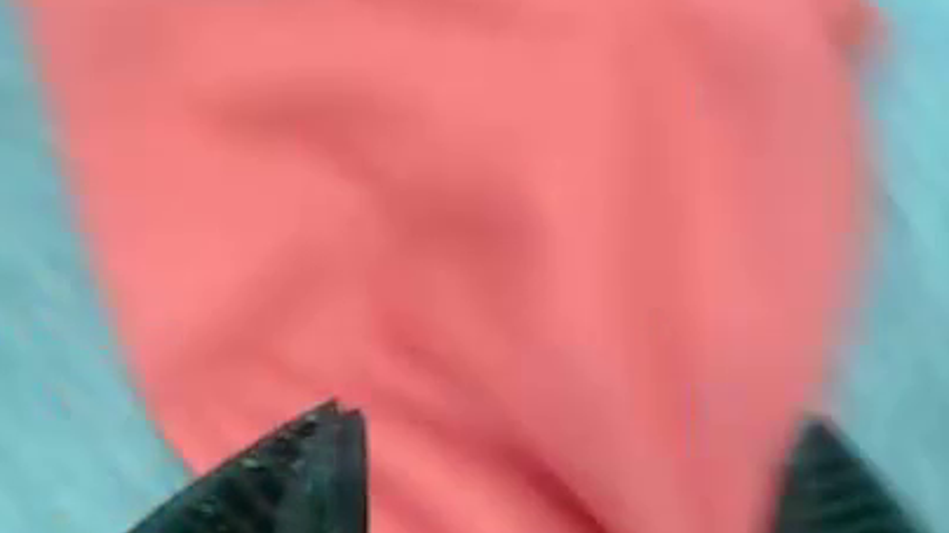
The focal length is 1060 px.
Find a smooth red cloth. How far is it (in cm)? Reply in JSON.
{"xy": [473, 214], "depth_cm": 22.9}
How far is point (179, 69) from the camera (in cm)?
21.8
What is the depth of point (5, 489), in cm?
23.9
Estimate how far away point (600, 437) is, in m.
0.242
